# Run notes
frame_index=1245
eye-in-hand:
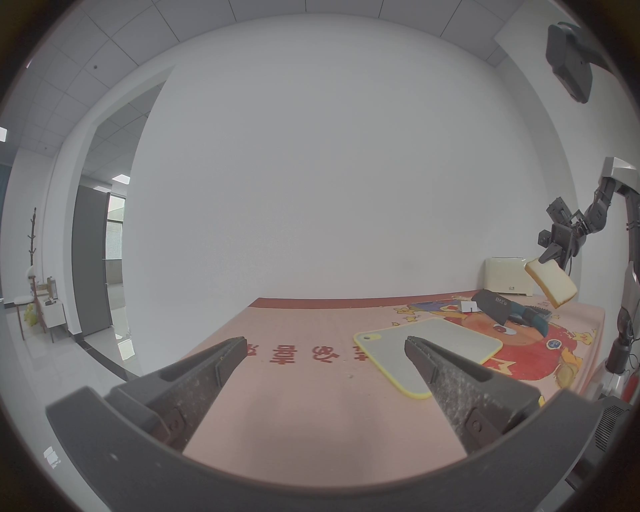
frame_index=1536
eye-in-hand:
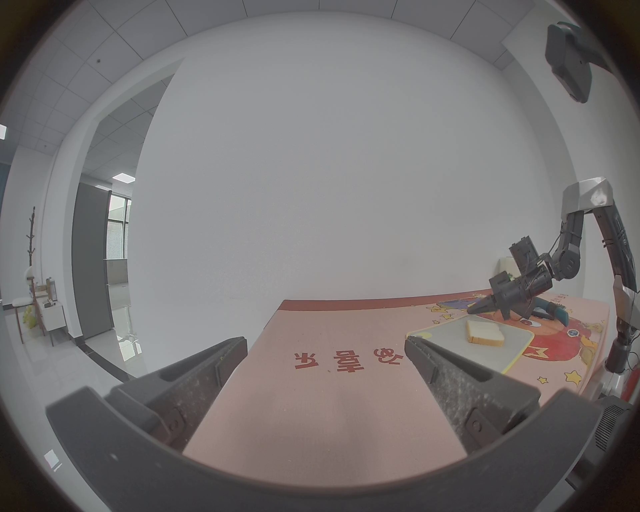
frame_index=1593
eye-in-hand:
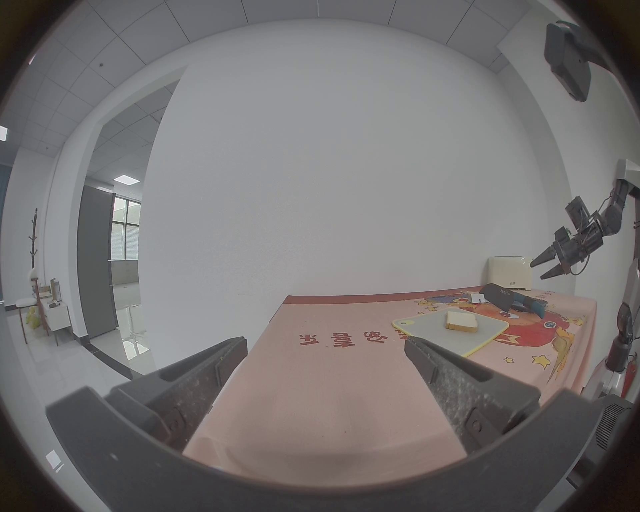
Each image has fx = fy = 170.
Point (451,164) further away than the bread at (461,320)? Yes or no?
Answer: yes
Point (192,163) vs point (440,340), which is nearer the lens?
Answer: point (440,340)
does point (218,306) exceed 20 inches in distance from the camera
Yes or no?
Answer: yes
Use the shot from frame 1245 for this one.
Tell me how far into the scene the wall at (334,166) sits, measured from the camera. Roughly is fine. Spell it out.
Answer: twenty-five inches
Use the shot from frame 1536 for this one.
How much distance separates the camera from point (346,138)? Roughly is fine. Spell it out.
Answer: twenty-three inches
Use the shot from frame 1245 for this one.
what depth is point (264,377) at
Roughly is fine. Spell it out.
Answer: eight inches
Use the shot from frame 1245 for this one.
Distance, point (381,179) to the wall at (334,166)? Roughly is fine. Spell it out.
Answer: eight inches
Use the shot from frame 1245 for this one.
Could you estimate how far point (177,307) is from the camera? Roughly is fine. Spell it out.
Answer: twenty-four inches
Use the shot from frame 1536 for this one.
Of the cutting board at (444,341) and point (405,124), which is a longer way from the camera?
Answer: point (405,124)
